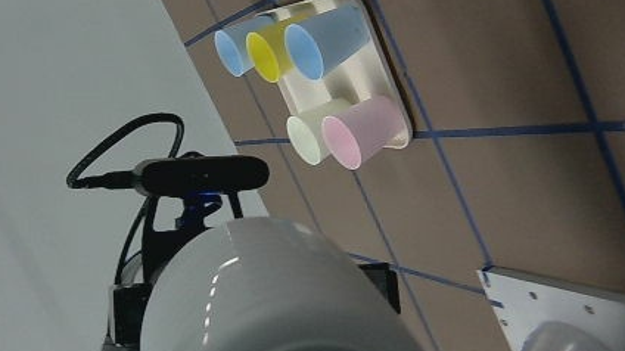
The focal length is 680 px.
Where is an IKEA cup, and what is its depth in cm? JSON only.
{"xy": [355, 133], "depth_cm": 83.6}
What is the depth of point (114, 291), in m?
0.35
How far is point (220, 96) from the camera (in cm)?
144.7
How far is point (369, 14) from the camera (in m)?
0.83
